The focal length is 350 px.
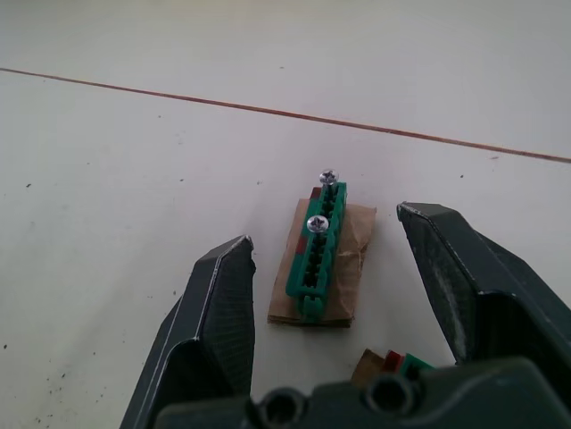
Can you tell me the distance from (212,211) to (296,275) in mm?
55

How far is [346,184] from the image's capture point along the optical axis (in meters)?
0.12

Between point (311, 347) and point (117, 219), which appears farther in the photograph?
point (117, 219)

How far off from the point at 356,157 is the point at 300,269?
0.198 ft

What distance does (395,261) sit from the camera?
0.349 ft

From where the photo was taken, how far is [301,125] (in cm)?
15.2

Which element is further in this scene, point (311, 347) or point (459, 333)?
point (311, 347)

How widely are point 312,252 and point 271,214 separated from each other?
0.123 feet

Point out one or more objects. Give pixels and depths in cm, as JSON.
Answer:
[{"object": "green screw strip", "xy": [317, 254], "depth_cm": 9.5}]

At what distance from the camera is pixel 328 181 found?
4.34 inches

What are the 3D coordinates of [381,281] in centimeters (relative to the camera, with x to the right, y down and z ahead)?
(2.9, 2.0, 10.4)

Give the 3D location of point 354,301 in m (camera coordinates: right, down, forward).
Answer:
(0.020, 0.025, 0.100)

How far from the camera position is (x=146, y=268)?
0.12 metres

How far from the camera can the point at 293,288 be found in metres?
0.09

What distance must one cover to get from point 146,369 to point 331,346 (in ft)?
0.18

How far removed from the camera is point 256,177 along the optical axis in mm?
140

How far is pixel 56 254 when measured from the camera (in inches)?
5.20

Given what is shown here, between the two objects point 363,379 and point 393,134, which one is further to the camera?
point 393,134
